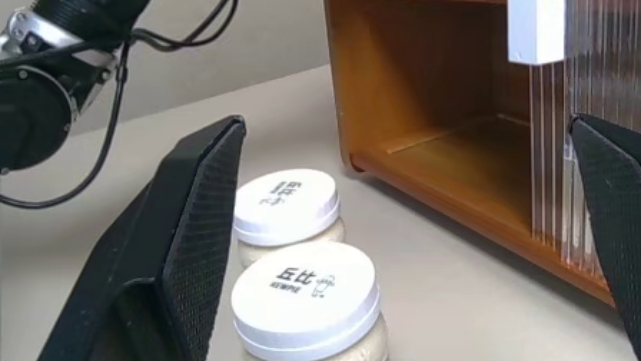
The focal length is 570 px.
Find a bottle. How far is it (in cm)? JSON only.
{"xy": [306, 304], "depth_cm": 19.2}
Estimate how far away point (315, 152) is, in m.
0.522
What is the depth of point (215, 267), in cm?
8.7
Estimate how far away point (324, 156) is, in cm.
51.0
